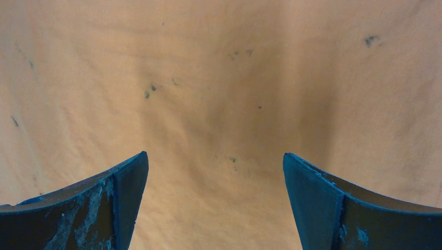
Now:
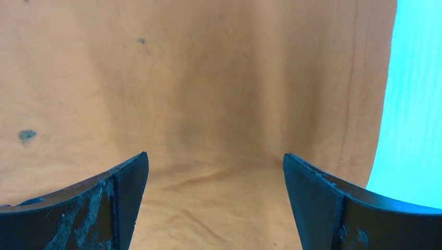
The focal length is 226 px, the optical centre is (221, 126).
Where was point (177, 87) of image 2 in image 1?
out of view
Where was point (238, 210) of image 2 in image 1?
out of view
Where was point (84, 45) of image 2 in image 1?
[186, 223]
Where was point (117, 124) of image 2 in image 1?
out of view
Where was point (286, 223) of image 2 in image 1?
out of view
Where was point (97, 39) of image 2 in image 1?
[197, 222]
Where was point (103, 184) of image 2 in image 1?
on the gripper
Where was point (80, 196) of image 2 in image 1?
on the gripper
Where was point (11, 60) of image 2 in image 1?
hidden
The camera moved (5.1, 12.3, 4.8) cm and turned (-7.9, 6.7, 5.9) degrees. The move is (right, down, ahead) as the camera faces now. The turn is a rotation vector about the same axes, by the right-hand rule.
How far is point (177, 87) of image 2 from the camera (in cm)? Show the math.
Match in image 1: out of view, so can't triangulate
Depth by eye ≈ 16.0 cm
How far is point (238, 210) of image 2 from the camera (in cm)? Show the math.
Match in image 1: out of view, so can't triangulate
Depth by eye ≈ 18.2 cm
